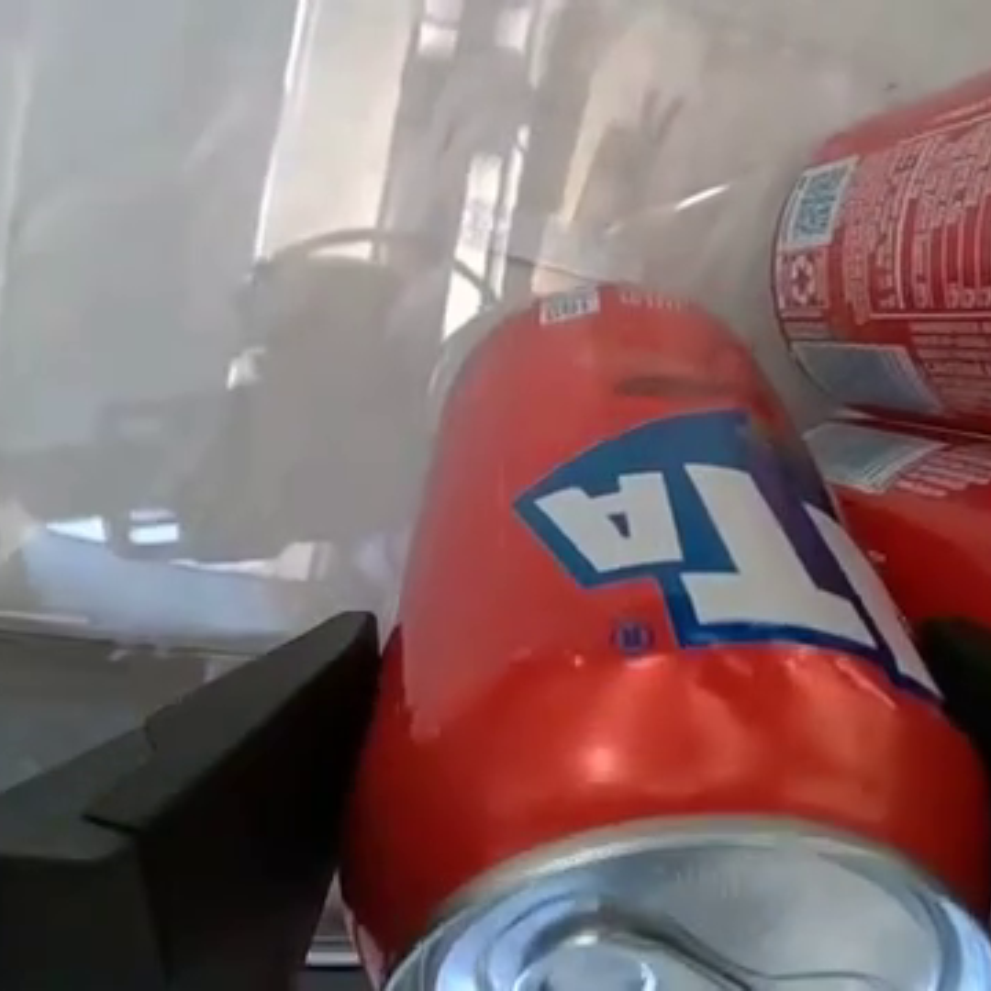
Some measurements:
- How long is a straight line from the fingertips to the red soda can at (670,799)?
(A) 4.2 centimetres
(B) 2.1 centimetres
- A
